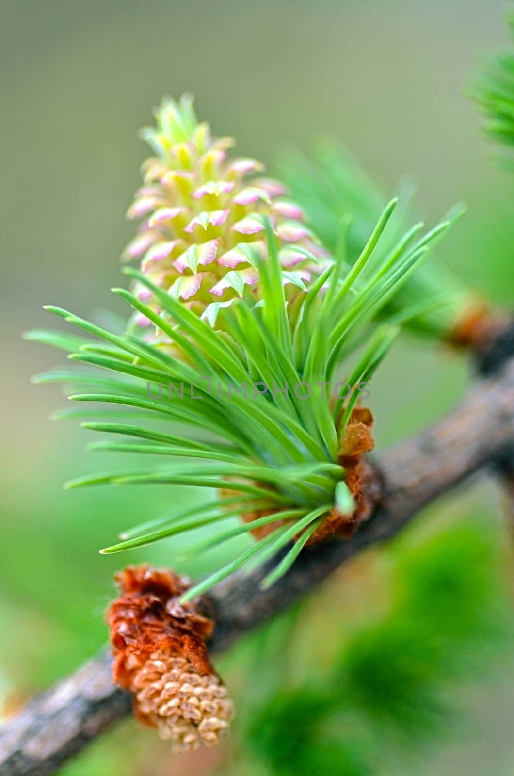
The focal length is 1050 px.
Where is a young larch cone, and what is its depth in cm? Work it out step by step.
Location: (210, 217)
Edges: (147, 127), (290, 293)
Apparent size = √((290 - 147)² + (293 - 127)²) = 219 px
Actual size ≈ 1.2 cm
Distance from the camera = focal length · actual size / apparent size = 1050 · 1.2 / 219 = 5.8 cm
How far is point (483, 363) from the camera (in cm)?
7.4
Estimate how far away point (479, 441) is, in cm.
6.5
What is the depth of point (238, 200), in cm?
5.7
